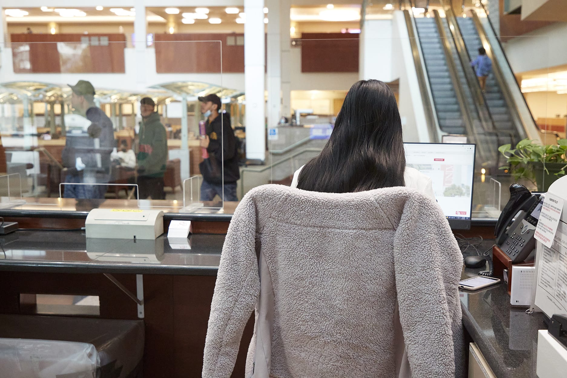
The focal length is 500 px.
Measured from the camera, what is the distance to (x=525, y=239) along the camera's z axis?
5.37 feet

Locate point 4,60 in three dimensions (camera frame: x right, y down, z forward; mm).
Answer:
(-1933, -891, 3449)

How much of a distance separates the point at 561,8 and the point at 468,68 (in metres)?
1.43

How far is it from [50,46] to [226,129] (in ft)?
4.66

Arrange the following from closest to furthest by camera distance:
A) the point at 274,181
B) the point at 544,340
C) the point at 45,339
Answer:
the point at 544,340, the point at 45,339, the point at 274,181

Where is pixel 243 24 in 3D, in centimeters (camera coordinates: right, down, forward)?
(-106, -430, 1300)

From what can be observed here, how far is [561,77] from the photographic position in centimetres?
540

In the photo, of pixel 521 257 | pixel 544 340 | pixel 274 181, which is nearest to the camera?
pixel 544 340

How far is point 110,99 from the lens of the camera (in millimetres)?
3856

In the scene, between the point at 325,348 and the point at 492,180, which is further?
the point at 492,180

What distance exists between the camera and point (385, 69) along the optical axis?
18.8 ft

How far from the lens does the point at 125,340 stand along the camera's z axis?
2.28 metres

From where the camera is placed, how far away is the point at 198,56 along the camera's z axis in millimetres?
3358

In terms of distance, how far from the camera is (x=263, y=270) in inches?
49.2

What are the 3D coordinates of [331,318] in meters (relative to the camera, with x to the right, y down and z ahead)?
(0.11, 0.31, 1.18)

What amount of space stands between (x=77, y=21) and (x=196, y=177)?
12501 millimetres

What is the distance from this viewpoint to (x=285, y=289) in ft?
3.99

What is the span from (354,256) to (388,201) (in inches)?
5.8

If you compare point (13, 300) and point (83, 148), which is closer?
point (13, 300)

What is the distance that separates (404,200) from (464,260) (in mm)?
1036

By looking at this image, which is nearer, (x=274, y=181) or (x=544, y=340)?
(x=544, y=340)

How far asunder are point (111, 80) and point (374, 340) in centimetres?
339

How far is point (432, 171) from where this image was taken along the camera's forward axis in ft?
7.36
